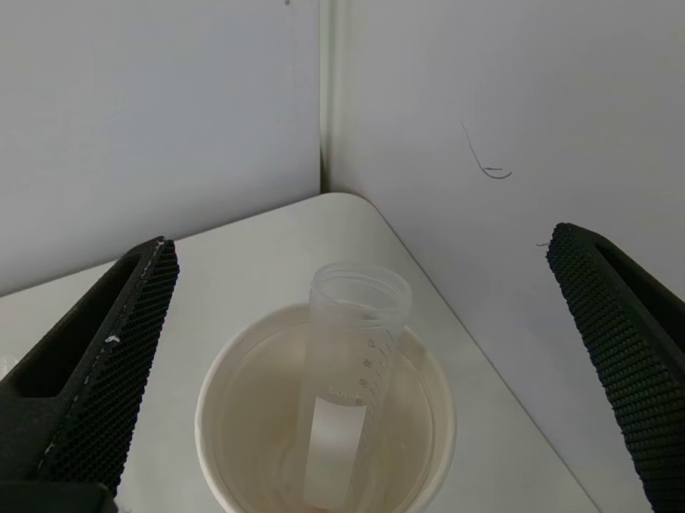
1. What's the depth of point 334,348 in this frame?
0.164 m
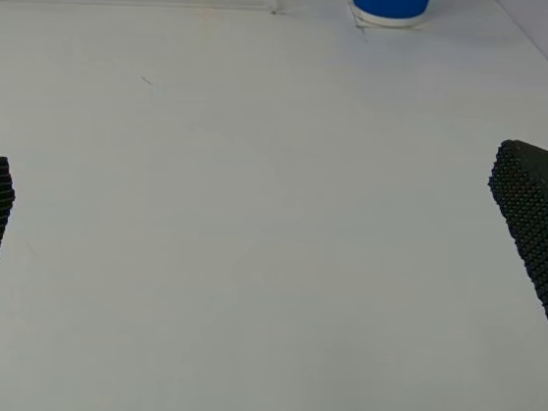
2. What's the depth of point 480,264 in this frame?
0.317 m
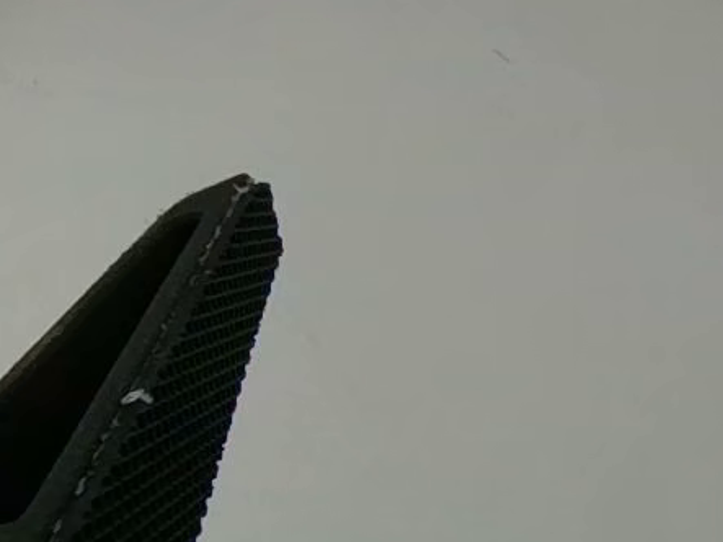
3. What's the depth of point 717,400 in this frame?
0.275 m
